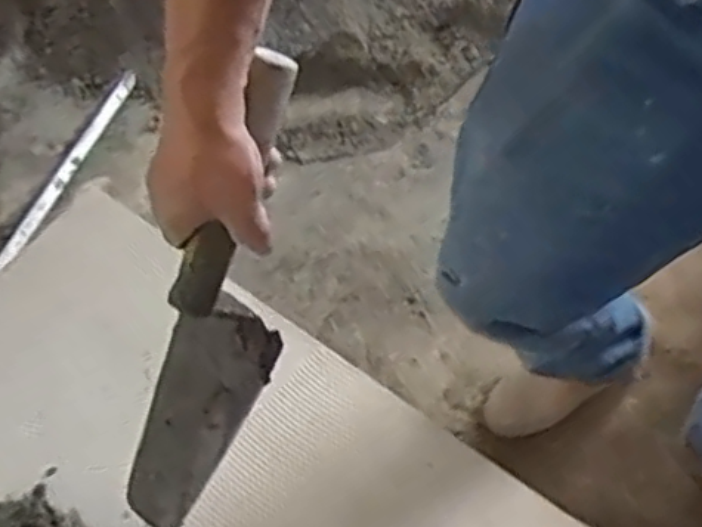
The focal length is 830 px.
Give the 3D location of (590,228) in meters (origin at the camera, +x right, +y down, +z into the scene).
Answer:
(0.174, -0.026, 0.591)

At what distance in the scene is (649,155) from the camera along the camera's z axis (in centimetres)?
53.0

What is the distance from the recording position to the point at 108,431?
0.949 meters

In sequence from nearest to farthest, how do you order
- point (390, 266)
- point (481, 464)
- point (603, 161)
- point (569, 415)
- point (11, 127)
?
point (603, 161), point (481, 464), point (569, 415), point (390, 266), point (11, 127)

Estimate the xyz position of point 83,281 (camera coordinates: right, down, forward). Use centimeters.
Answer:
(-33.1, 2.3, 106.4)

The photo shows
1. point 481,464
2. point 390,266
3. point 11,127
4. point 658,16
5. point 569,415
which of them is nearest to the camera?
point 658,16

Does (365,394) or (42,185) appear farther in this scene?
(42,185)

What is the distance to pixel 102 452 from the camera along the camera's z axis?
93.7 centimetres

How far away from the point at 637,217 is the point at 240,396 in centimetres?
32.1

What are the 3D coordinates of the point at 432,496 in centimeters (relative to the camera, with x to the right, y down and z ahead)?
(9.0, 25.8, 90.9)

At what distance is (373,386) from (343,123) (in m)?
0.477

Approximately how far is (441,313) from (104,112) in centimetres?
60.6

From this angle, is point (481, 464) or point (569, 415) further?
point (569, 415)

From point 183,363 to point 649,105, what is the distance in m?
0.400

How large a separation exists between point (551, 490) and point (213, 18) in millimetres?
755

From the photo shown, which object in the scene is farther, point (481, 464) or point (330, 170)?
point (330, 170)

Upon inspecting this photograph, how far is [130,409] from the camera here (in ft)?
3.167

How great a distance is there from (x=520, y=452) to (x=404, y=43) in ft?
2.188

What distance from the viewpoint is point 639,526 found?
3.180 ft

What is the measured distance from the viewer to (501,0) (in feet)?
4.404

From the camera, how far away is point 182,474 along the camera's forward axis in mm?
658

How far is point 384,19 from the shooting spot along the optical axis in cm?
129.9

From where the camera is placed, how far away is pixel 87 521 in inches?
35.43
